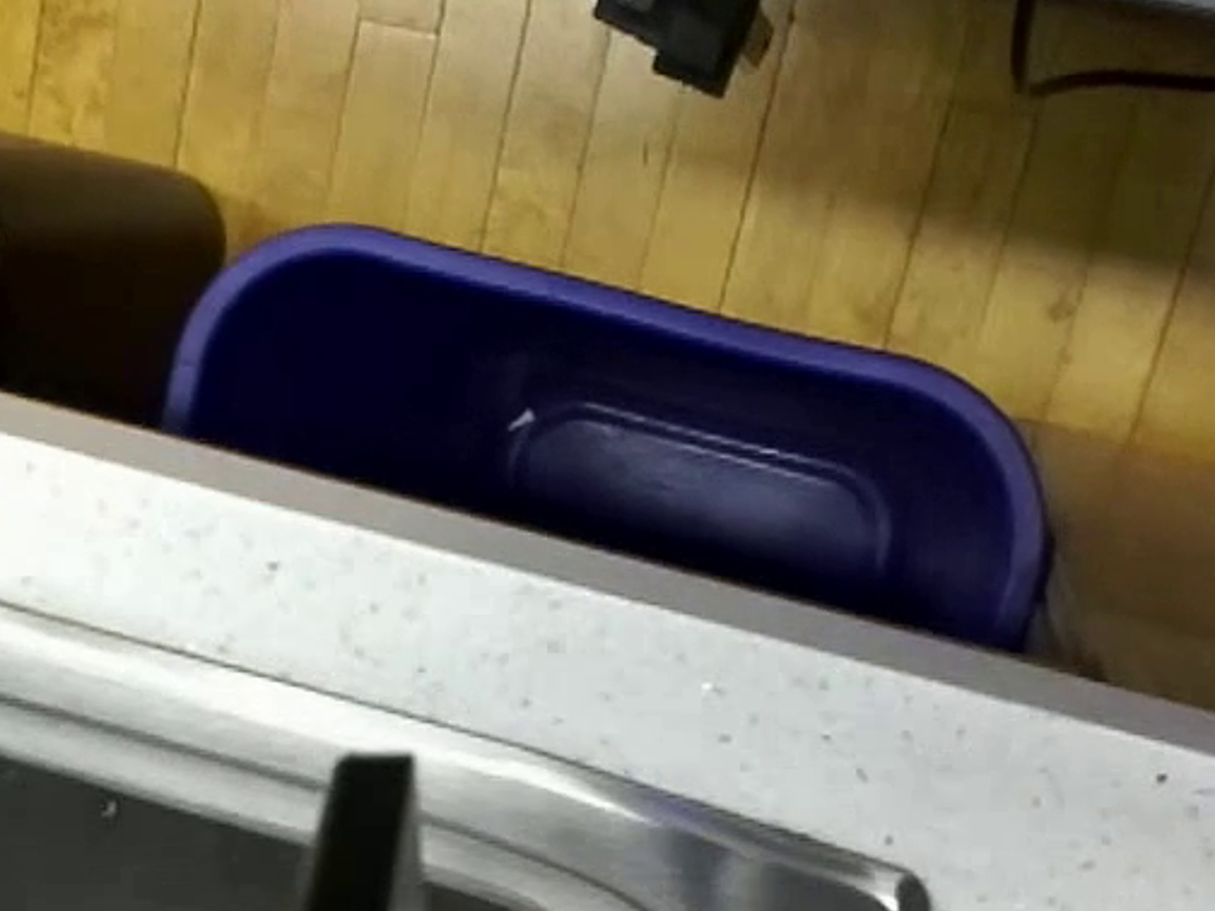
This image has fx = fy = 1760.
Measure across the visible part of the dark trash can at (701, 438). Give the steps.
Actual size: about 37.3 cm
Edge pixels: (199, 307), (1047, 529)
Apparent size = sqrt((1047 - 199)^2 + (529 - 307)^2) = 877 px
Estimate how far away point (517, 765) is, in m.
0.40
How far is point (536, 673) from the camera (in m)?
0.39
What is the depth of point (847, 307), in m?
1.19
